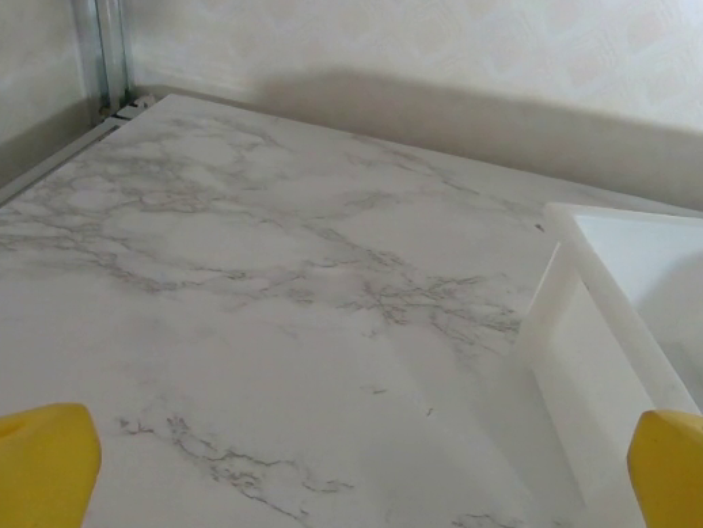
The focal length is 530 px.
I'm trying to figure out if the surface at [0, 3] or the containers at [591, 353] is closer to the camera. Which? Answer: the containers at [591, 353]
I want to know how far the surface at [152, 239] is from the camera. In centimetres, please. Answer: about 31 centimetres
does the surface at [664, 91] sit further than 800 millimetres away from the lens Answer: no
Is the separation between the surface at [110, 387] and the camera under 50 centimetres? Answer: yes
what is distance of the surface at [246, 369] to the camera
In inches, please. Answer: about 10 inches
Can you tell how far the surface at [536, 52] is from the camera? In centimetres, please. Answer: about 42 centimetres
